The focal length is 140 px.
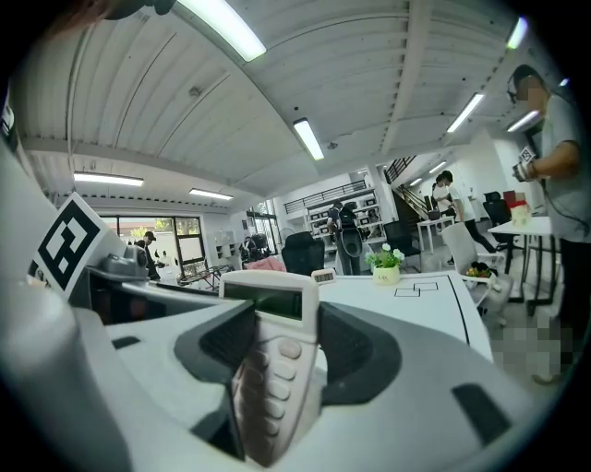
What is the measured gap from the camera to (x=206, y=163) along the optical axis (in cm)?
229.0

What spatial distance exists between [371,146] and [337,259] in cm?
286.7

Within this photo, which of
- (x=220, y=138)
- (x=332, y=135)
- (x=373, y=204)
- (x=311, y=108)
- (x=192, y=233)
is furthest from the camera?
(x=192, y=233)

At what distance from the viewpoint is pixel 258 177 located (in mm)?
3403

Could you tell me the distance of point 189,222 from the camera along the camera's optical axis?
13.266 ft

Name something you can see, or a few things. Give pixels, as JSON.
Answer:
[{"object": "calculator", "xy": [272, 369]}]

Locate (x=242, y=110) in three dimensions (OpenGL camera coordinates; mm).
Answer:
(-610, 1634, -1389)

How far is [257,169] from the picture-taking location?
2.999 meters

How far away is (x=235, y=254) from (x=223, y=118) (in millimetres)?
4239

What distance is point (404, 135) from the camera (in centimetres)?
227.6

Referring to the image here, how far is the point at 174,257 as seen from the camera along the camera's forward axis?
3521 millimetres

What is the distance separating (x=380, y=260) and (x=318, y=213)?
3005 mm

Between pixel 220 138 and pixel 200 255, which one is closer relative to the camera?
pixel 220 138

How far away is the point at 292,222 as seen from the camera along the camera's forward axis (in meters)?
4.385

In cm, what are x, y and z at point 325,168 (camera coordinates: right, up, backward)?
(102.3, 194.2, -368.9)

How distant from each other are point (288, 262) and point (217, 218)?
4121 millimetres

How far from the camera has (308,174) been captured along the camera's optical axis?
381.5 cm

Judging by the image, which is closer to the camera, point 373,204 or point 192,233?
point 373,204
